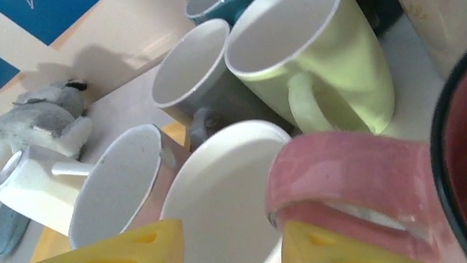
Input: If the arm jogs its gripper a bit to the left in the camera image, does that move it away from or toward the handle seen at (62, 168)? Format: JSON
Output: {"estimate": "toward"}
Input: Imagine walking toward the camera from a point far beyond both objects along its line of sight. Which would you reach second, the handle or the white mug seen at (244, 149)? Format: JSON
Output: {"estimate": "the white mug"}
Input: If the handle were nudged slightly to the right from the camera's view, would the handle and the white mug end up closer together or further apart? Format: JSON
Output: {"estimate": "closer together"}
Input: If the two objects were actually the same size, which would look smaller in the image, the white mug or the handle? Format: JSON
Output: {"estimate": "the handle"}
